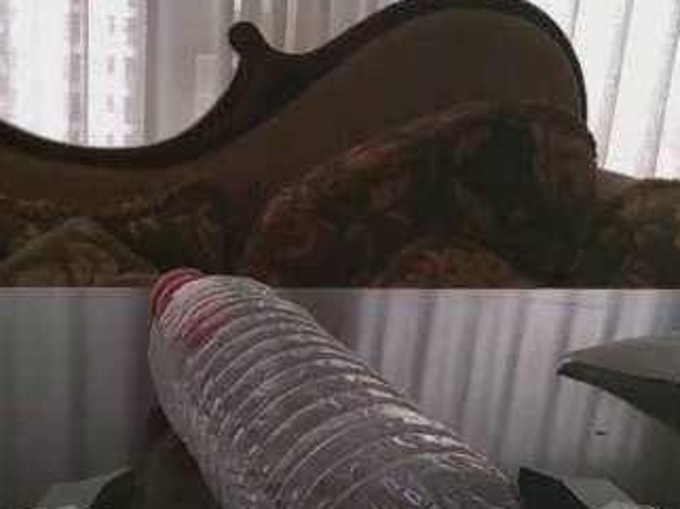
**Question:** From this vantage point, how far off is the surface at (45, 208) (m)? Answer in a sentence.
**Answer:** The z-distance from the camera to the surface at (45, 208) is 1.46 metres.

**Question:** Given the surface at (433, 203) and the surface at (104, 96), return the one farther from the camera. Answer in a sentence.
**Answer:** Comparing the surface at (104, 96) and the surface at (433, 203), the more distant object is the surface at (104, 96).

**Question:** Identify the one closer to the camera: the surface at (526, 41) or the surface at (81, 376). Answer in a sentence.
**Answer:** Between the surface at (81, 376) and the surface at (526, 41), the nearer to the camera turns out to be the surface at (81, 376).

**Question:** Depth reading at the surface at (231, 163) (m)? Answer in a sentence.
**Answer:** The surface at (231, 163) sits 1.69 metres from the camera.

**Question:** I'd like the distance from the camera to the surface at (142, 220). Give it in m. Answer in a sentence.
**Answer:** The distance from the camera to the surface at (142, 220) comes out to 1.49 metres.

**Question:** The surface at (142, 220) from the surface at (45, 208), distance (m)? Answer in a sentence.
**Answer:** The distance of the surface at (142, 220) from the surface at (45, 208) is about 0.17 metres.

